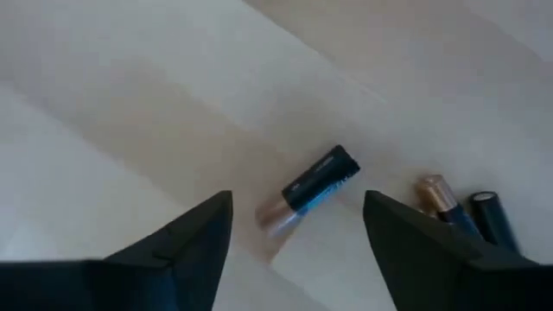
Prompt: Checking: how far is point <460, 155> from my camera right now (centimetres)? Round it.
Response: 13 centimetres.

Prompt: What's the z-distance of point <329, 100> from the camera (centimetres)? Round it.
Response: 13 centimetres.

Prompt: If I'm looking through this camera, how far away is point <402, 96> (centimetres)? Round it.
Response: 13 centimetres.

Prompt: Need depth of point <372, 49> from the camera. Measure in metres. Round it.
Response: 0.13 metres.

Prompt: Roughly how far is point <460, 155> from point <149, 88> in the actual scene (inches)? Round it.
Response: 6 inches.

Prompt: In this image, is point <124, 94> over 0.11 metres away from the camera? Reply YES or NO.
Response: YES.

